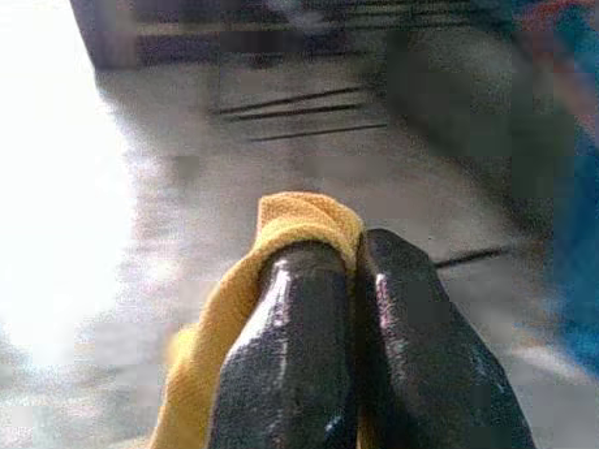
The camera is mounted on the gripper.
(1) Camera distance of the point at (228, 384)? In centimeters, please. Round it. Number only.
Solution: 6
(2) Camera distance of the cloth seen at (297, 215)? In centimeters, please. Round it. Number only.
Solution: 9
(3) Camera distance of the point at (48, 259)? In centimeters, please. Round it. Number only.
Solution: 110
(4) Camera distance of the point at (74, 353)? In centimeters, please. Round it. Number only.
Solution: 94
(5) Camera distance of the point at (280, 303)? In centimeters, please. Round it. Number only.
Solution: 7
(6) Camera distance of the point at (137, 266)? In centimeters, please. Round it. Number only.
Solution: 111
